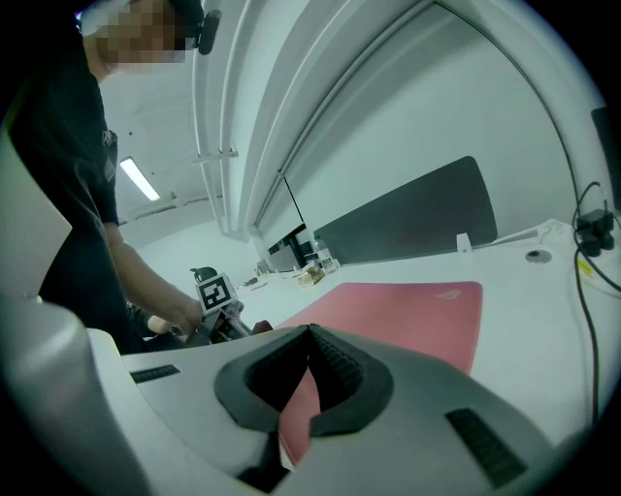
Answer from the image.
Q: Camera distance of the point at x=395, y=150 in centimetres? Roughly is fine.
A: About 56 cm
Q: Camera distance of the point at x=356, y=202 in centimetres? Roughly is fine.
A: About 88 cm
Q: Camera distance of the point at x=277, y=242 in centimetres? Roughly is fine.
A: About 233 cm
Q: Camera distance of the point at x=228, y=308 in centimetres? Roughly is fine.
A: About 25 cm
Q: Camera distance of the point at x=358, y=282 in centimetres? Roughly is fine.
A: About 50 cm
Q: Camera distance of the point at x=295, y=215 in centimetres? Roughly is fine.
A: About 154 cm
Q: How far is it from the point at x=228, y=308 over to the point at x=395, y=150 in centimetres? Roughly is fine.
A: About 87 cm
